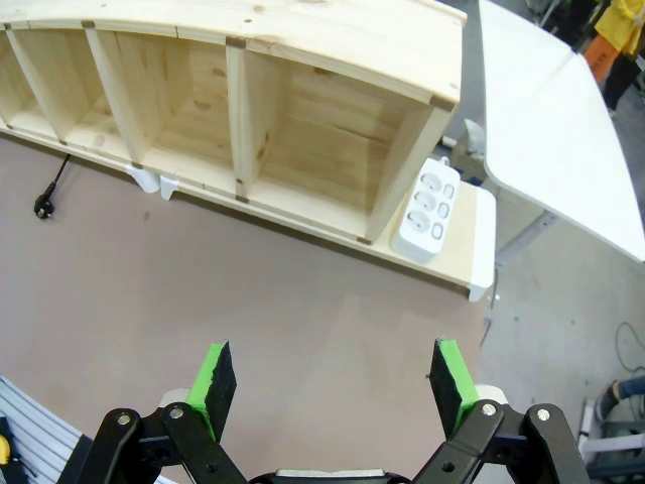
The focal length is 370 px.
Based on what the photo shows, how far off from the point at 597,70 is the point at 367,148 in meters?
3.254

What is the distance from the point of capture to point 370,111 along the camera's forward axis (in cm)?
54.1

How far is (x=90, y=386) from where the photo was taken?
16.83 inches

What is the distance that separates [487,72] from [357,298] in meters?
0.853

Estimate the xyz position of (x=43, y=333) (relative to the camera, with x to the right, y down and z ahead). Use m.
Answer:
(-0.435, 0.129, 0.443)

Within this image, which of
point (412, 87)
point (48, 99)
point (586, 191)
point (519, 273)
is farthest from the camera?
point (519, 273)

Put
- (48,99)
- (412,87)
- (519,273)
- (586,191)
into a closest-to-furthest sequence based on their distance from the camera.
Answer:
(412,87), (48,99), (586,191), (519,273)

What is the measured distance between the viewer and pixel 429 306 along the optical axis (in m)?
0.569

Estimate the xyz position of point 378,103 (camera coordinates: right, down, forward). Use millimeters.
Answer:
(85, -224, 523)

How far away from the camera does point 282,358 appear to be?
1.634 ft

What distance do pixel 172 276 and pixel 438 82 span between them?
0.445 metres

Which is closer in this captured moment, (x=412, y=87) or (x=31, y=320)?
(x=412, y=87)

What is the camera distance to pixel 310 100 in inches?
21.74

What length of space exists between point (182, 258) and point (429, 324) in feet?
1.308

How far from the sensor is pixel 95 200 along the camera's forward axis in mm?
553

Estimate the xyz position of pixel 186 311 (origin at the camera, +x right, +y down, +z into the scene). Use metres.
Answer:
(-0.197, 0.088, 0.503)

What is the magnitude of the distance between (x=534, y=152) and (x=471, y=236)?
443 mm

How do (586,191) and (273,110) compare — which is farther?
(586,191)

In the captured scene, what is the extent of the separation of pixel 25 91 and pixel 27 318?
18.57 inches

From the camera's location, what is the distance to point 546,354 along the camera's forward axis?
154.5cm

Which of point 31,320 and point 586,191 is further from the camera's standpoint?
point 586,191

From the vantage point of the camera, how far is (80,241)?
0.517m

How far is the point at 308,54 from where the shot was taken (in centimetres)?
28.5
